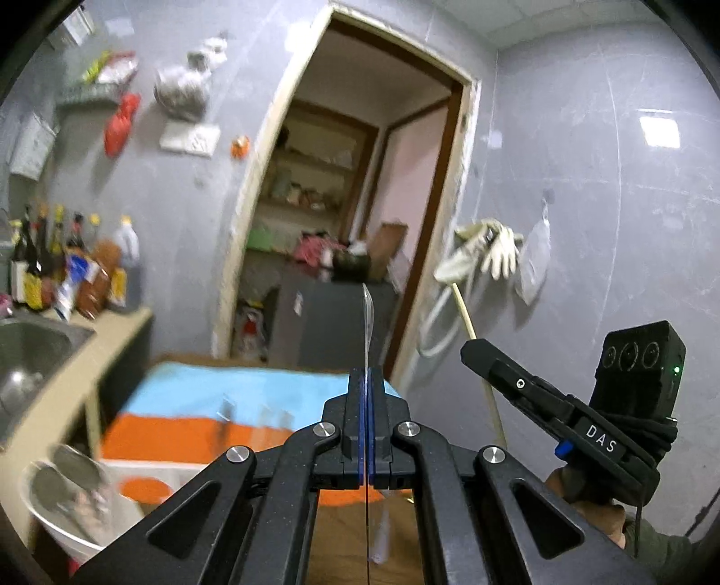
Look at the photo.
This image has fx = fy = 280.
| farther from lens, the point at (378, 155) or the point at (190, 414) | the point at (378, 155) |
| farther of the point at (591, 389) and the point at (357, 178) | the point at (357, 178) |
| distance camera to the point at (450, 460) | 6.6 centimetres |
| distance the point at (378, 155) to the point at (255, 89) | 155.0 centimetres |
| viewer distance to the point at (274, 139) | 70.0 centimetres |
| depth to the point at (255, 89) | 59.7 centimetres |
